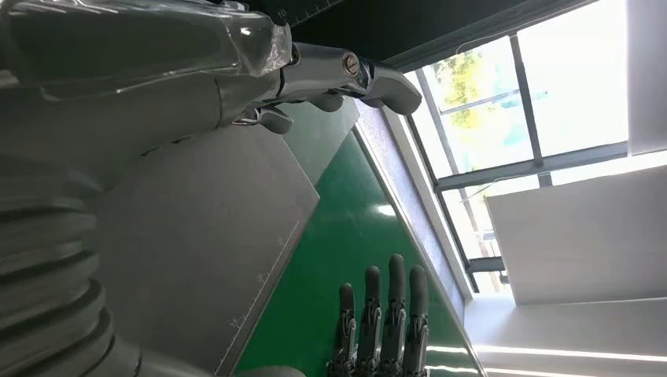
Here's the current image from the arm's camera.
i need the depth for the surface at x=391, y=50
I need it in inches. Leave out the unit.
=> 7.6
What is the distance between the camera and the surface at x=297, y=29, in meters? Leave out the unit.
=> 0.203
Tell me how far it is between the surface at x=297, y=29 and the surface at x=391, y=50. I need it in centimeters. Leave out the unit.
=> 5.8
